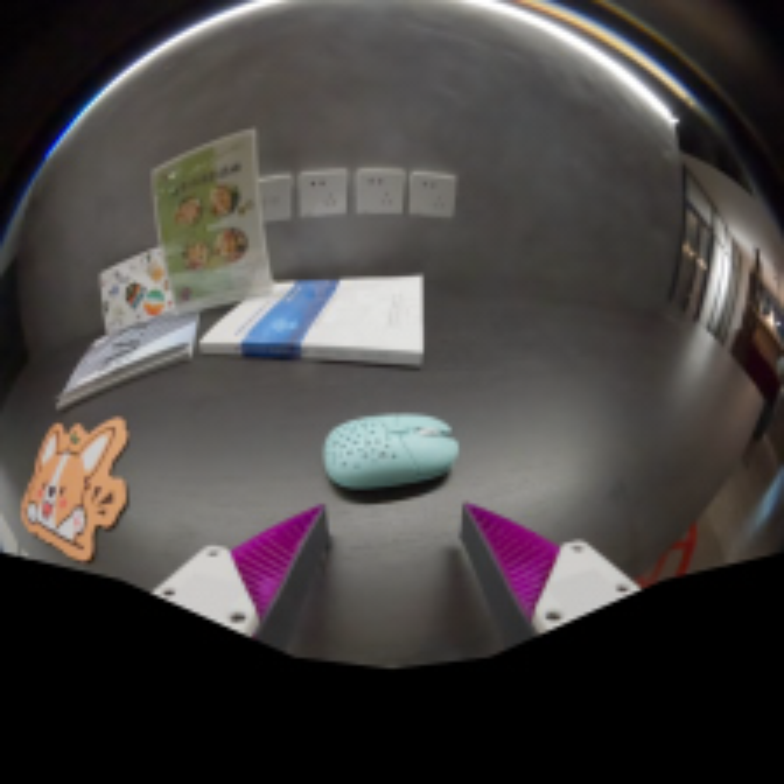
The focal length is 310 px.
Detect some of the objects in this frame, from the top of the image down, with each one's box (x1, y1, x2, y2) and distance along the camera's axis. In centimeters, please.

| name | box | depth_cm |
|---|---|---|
| white wall socket | [298, 168, 346, 217] | 45.7 |
| white wall socket | [354, 168, 406, 214] | 47.3 |
| white wall socket | [410, 172, 458, 217] | 48.8 |
| white wall socket | [259, 175, 294, 224] | 44.0 |
| white and blue book | [200, 276, 424, 368] | 39.4 |
| light blue computer mouse | [322, 413, 458, 490] | 21.5 |

